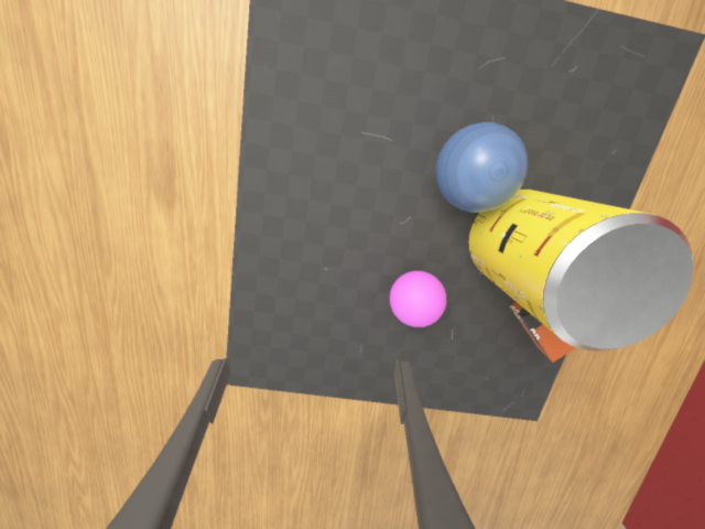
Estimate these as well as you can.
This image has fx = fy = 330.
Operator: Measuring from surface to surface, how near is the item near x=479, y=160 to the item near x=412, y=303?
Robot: 2.1 in
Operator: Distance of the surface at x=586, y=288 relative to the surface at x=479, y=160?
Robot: 3.5 in
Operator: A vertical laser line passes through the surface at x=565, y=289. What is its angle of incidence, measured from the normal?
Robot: 0°
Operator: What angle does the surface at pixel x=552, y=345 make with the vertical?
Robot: 90°
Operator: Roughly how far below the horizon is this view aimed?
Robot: 71°
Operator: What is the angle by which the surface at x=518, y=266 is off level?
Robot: 90°
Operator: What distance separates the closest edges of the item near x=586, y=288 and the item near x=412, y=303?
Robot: 1.2 in
